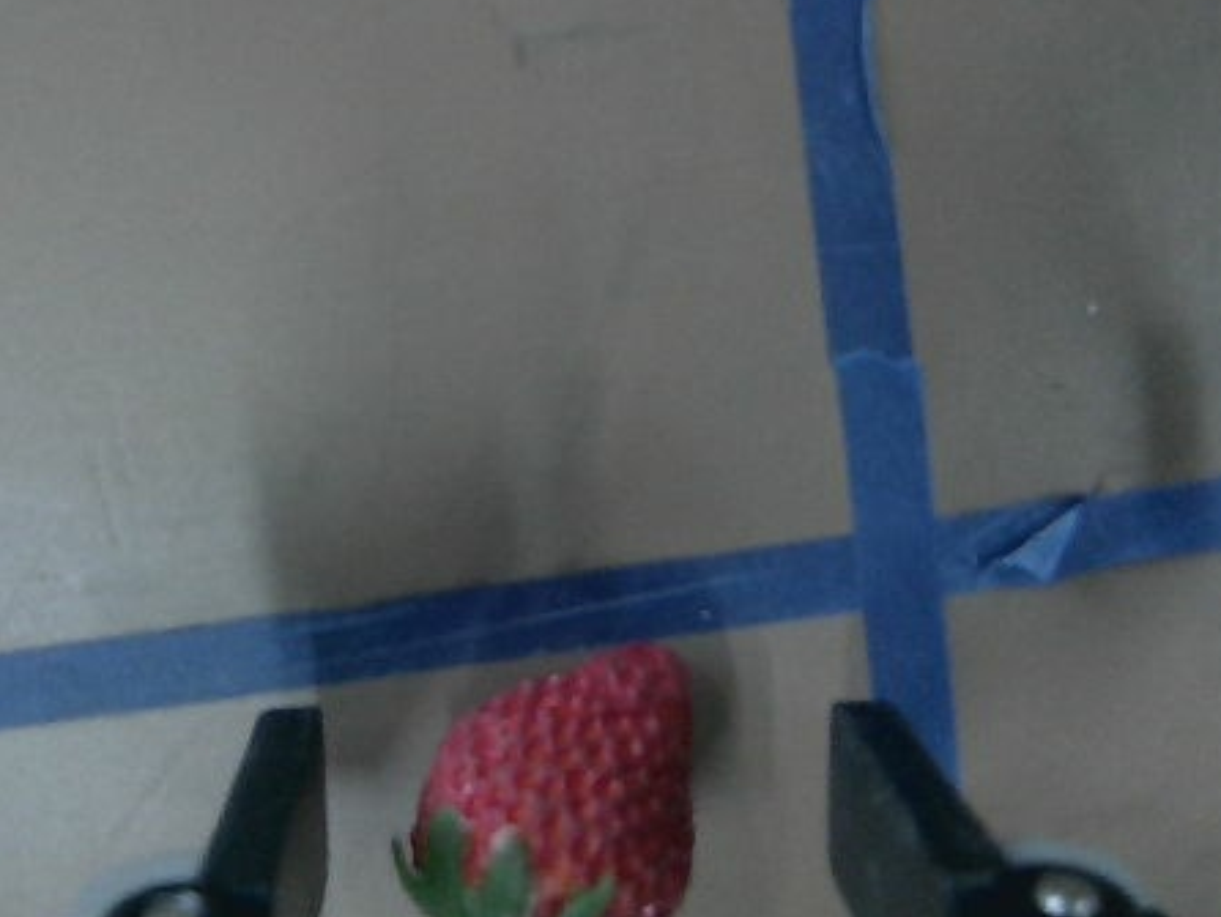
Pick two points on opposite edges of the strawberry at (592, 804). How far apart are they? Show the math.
Actual span ≈ 3.0 cm
Edge pixels: (420, 804), (691, 804)
Apparent span = 691 − 420 = 271 px
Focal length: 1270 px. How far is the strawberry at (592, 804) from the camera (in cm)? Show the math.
Distance = focal length × actual span ÷ apparent span = 1270 × 3.0 ÷ 271 = 14.1 cm
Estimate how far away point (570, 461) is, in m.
0.155
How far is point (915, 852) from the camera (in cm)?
12.2
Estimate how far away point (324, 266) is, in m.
0.151
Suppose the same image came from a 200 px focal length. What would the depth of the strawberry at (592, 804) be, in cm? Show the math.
Distance = focal length × actual span ÷ apparent span = 200 × 3.0 ÷ 271 = 2.2 cm
